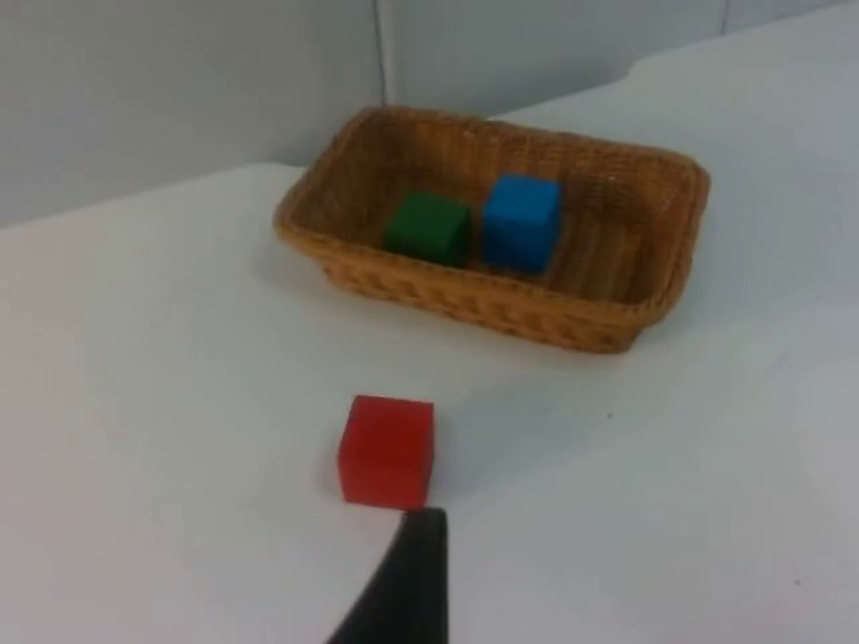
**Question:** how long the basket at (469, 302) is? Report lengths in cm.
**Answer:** ~30 cm.

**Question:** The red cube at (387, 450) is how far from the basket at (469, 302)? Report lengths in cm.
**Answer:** ~15 cm.

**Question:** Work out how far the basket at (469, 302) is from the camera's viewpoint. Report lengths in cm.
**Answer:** ~58 cm.

